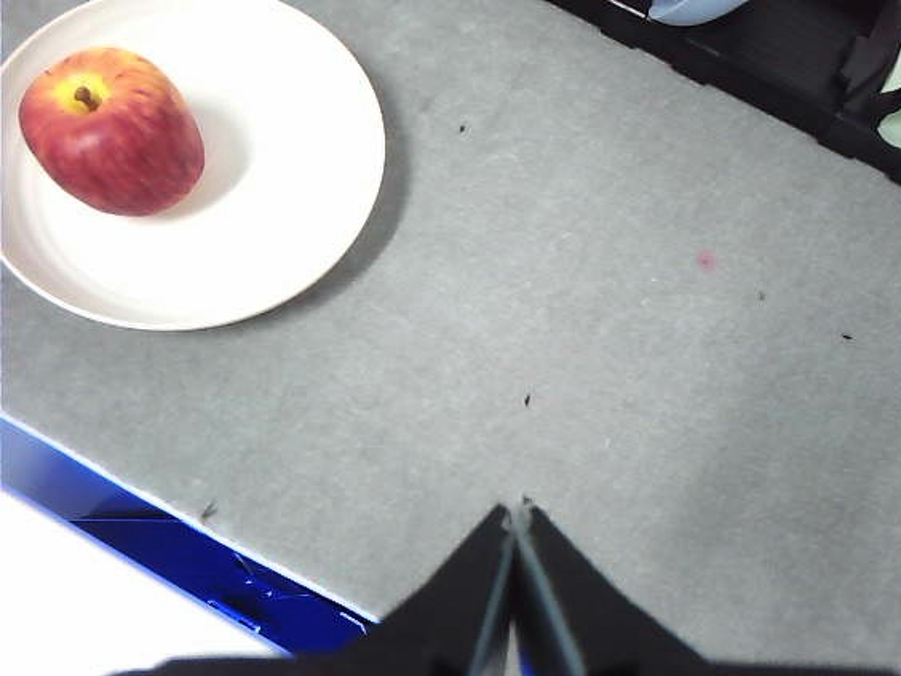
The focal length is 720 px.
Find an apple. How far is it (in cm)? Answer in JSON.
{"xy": [111, 131], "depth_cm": 30.7}
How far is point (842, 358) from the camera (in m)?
0.405
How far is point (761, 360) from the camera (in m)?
0.399
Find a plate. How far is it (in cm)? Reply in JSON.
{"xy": [272, 176], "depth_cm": 39.1}
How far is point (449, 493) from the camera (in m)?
0.356
